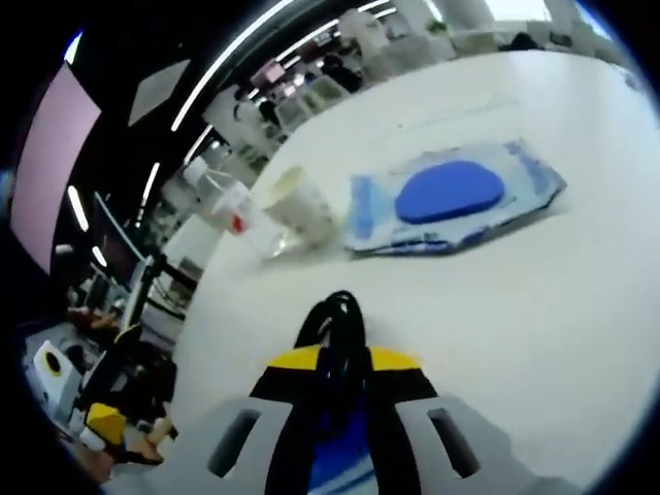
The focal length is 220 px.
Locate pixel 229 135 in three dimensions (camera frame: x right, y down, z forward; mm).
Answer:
(-2567, -2687, 4102)

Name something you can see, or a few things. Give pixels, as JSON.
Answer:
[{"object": "coiled black cable", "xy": [336, 322]}, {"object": "blue-and-pink plastic packet", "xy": [340, 454]}]

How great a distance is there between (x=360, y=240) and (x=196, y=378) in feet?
1.116

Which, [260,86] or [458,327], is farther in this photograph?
[260,86]

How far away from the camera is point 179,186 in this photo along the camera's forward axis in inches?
159.40

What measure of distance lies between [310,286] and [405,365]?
15.9cm

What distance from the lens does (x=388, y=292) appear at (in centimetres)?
17.5

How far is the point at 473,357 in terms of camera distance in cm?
10.8

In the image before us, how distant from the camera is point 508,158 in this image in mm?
156

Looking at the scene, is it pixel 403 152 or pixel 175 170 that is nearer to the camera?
pixel 403 152

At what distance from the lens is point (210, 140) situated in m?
4.133

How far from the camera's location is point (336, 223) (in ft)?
0.893

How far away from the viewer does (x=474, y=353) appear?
0.109 meters

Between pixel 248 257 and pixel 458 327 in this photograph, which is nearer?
pixel 458 327

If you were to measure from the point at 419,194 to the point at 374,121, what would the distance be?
0.328 m

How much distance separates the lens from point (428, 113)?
32.1 cm

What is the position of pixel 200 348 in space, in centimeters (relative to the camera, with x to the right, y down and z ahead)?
(-24.2, 16.8, 29.7)

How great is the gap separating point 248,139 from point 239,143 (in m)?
1.640
